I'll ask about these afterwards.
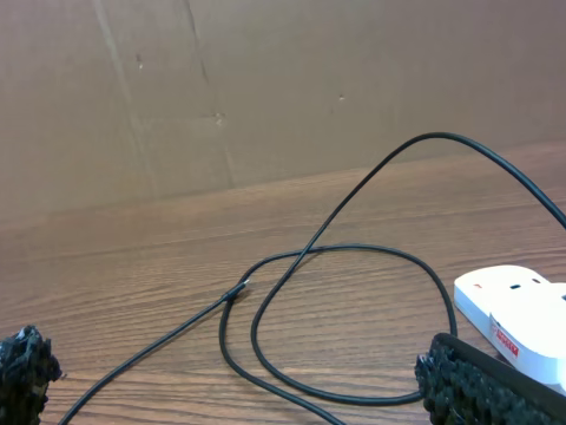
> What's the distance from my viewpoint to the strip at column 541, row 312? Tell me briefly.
Its depth is about 24.6 cm.
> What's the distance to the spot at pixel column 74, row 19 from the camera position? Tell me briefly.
Around 54.4 cm.
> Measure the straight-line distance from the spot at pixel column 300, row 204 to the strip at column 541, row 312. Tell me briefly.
Best guess: 33.3 cm.
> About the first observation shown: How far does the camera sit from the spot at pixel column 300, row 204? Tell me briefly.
54.3 cm from the camera.
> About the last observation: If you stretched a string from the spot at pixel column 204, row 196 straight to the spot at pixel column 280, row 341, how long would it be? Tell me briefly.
Just about 35.6 cm.
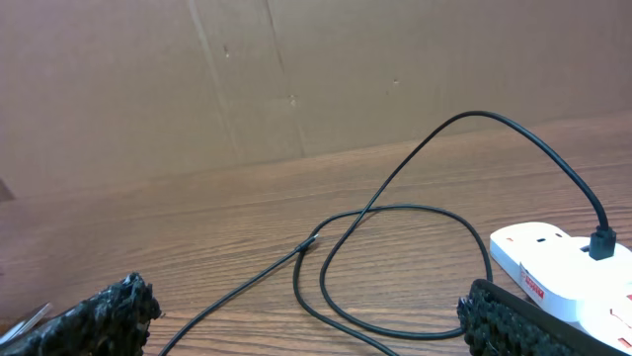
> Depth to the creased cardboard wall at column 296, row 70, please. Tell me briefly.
I'd say 58.1 cm.
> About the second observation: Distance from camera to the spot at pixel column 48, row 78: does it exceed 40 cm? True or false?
True.
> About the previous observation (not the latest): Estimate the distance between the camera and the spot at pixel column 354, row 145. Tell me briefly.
About 60.1 cm from the camera.
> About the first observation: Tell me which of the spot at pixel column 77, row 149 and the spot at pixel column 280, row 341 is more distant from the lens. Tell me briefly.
the spot at pixel column 77, row 149
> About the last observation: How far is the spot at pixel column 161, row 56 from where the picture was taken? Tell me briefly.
Depth: 61.3 cm.
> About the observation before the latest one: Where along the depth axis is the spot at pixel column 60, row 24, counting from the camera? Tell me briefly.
The depth is 54.8 cm.
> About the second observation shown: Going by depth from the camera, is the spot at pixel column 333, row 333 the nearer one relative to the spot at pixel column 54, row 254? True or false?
True.
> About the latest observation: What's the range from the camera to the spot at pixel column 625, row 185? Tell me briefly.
That's 36.1 cm.
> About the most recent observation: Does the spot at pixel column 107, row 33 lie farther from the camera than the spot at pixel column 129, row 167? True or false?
False.
